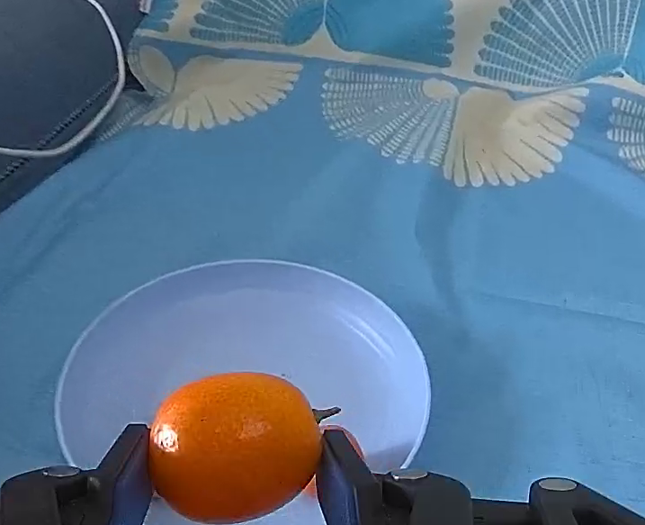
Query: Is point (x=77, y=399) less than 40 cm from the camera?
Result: yes
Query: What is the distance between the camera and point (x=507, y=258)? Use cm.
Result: 45.0 cm
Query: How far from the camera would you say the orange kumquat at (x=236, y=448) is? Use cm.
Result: 11.4 cm
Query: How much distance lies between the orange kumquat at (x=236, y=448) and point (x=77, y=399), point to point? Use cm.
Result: 24.8 cm
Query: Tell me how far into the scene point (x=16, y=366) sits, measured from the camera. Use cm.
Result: 37.0 cm
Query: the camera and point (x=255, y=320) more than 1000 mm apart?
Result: no
